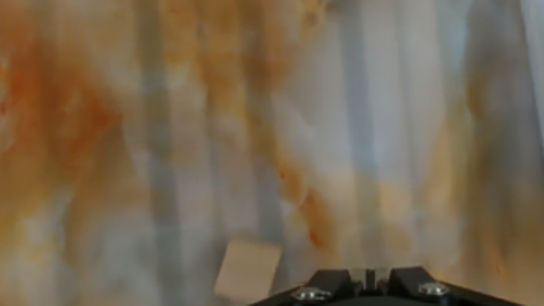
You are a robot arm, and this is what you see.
How much distance separates the camera from the small block? Answer in a sentence.
From the lens, the small block is about 270 millimetres away.

is the small block thinner than 36 millimetres across
True or false?
True.

